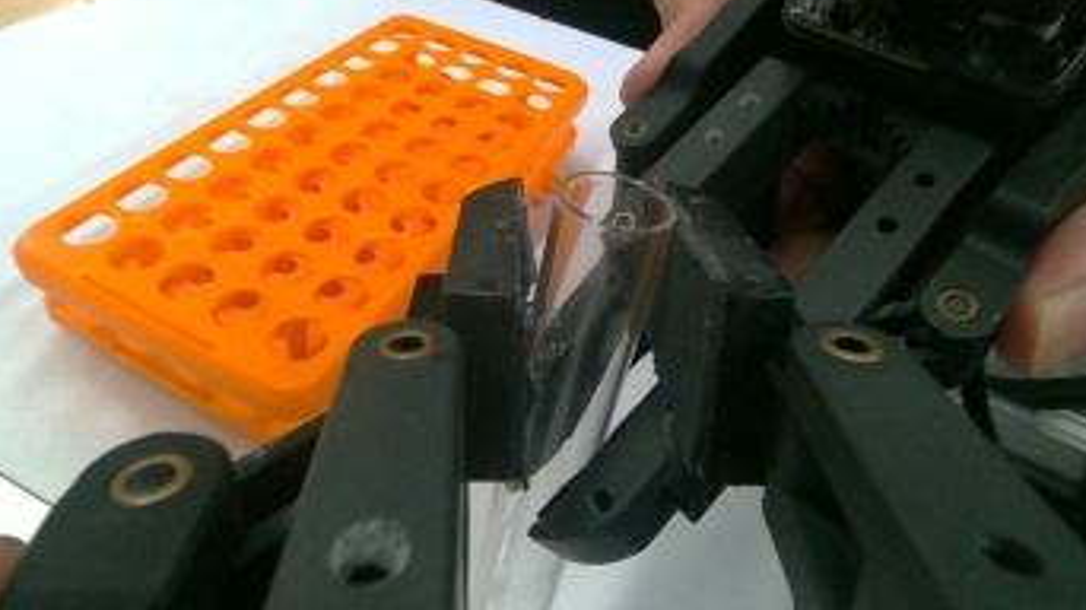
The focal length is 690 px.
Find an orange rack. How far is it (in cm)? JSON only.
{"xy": [249, 249], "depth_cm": 24.6}
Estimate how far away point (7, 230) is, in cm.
29.4
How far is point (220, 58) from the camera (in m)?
0.423
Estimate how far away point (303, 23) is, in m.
0.471
